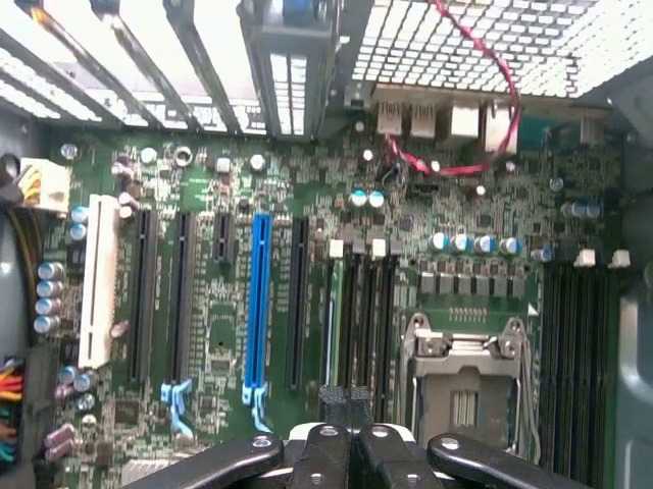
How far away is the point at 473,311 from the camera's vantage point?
0.228 meters

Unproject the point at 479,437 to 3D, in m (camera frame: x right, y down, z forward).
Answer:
(0.086, 0.106, 0.223)

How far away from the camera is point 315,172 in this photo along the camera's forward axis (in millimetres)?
224

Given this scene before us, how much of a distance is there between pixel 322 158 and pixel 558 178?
0.451 feet

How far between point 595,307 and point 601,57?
5.48 inches

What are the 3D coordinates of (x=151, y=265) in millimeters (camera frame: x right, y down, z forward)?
(-92, 9, 211)

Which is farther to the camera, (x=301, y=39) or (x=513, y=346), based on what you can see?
(x=513, y=346)

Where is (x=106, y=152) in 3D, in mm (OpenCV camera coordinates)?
(-119, -53, 217)

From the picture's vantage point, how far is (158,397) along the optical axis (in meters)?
0.215

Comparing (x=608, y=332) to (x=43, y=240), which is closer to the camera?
(x=43, y=240)

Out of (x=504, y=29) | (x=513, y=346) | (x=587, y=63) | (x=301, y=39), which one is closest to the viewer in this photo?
(x=301, y=39)

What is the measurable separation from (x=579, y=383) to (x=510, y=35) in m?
0.192

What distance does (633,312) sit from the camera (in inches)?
9.04

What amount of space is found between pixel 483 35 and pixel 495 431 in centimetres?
20.1

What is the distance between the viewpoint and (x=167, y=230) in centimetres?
21.8

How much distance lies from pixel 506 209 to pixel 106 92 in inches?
8.36

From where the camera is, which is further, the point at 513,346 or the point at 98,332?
the point at 513,346

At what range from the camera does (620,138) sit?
0.776 ft

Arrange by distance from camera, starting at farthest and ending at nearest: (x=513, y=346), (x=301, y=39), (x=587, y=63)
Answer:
(x=513, y=346) → (x=587, y=63) → (x=301, y=39)

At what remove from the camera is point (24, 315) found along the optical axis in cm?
20.8

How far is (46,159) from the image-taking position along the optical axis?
0.698 ft

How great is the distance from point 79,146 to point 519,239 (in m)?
0.251

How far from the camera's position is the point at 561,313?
0.228 meters
